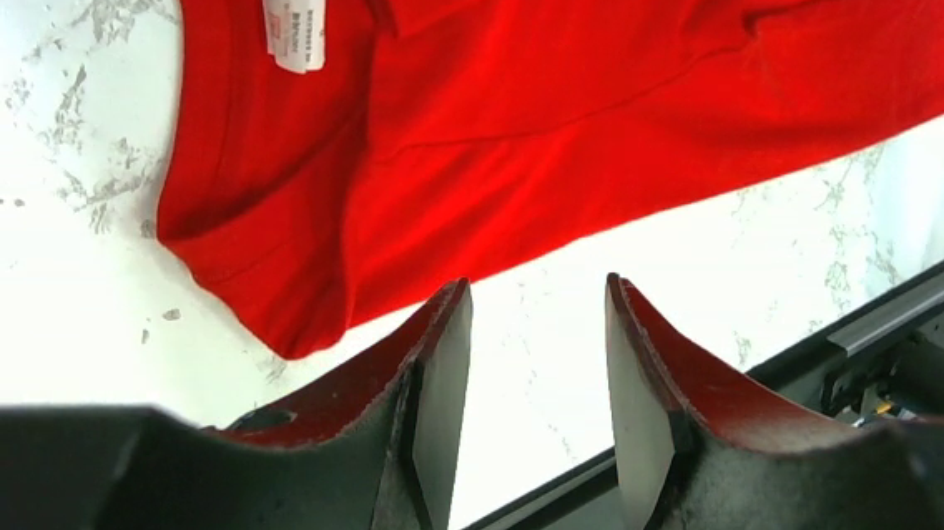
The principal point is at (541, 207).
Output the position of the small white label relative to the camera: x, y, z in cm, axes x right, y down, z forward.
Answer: (-7.8, -6.2, 20.4)
